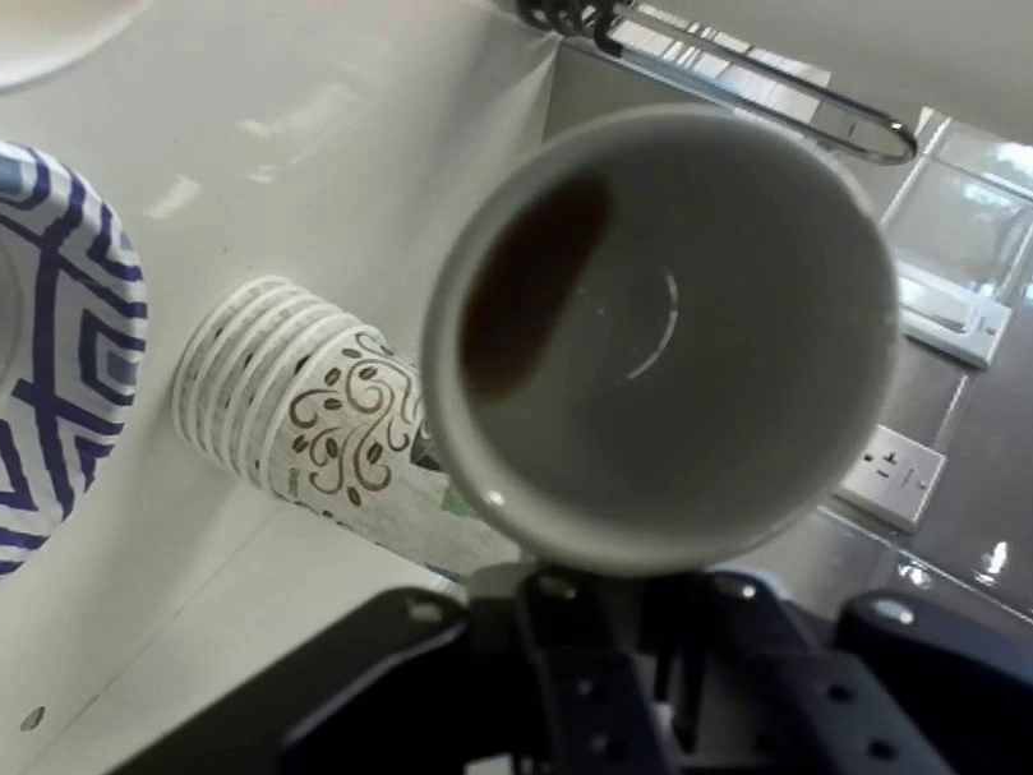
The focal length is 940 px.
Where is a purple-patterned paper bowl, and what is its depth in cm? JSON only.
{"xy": [96, 321], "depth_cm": 29.1}
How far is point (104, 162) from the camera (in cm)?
29.9
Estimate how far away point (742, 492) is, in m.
0.14
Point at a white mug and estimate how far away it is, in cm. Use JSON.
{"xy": [715, 345], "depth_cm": 15.2}
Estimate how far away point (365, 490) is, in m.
0.37
